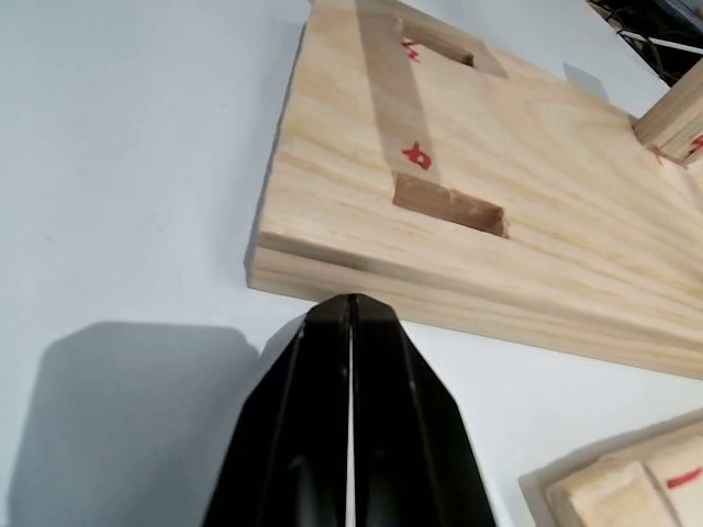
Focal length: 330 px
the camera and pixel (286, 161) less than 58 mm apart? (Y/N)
N
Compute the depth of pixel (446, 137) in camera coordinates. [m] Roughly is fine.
Approximately 0.12 m.
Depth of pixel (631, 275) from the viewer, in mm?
Around 119 mm.
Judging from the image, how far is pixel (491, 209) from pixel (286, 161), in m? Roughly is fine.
It comes to 0.07 m.
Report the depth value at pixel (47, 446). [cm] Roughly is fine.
Estimated at 7 cm.
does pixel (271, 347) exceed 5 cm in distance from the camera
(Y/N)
Y
